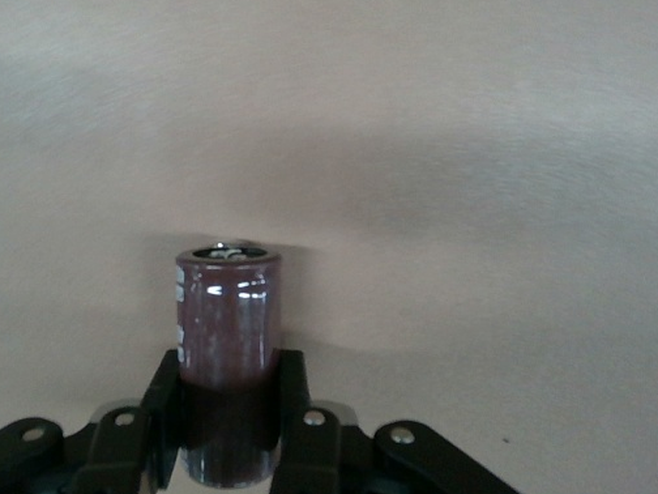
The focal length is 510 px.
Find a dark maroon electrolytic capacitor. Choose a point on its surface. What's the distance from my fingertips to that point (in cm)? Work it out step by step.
Where the fingertips would meet: pixel (232, 397), depth ≈ 16.4 cm
Dark maroon electrolytic capacitor: pixel (226, 281), depth ≈ 12.7 cm
Forward = object depth - fingertip depth = 12.7 - 16.4 = -3.7 cm
Right of the fingertips ≈ 0.1 cm
Down from the fingertips ≈ -4.3 cm
Total distance = √(forward² + right² + down²) = √((-3.7)² + 0.1² + (-4.3)²) = 5.7 cm
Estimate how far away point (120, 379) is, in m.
0.170
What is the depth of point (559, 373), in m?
0.163
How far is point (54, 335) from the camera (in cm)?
16.9
